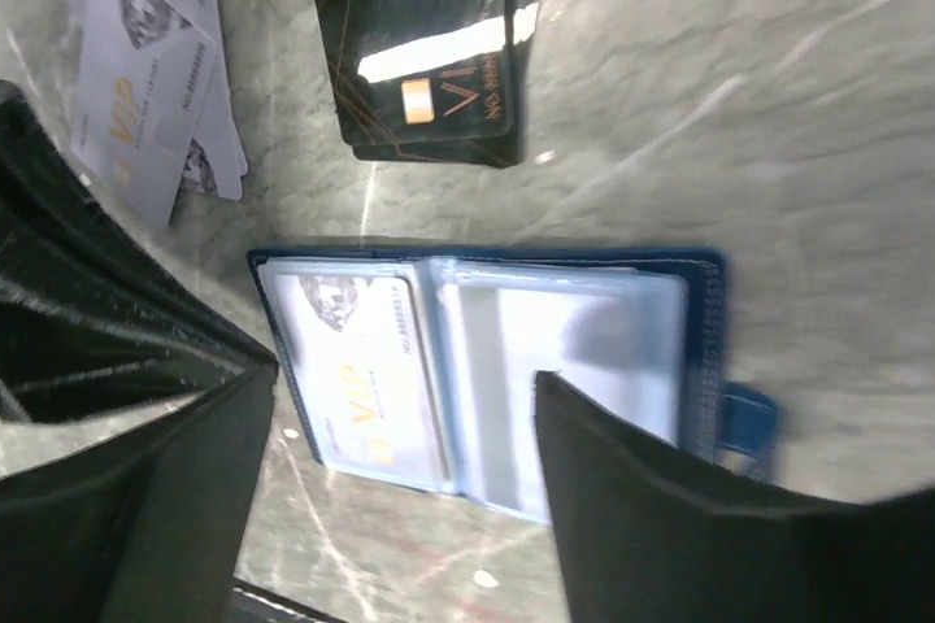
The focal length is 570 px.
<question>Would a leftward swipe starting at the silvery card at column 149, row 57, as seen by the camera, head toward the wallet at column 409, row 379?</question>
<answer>no</answer>
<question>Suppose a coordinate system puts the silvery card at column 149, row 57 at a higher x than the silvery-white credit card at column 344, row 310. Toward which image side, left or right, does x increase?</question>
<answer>left</answer>
